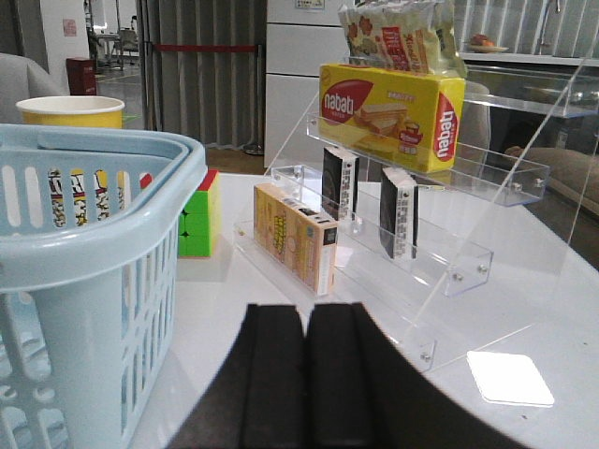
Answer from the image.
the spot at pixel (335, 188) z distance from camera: 506 millimetres
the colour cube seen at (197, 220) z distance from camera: 558 millimetres
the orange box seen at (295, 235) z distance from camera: 513 millimetres
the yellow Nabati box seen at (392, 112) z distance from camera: 480 millimetres
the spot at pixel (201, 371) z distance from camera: 389 millimetres
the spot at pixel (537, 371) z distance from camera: 410 millimetres
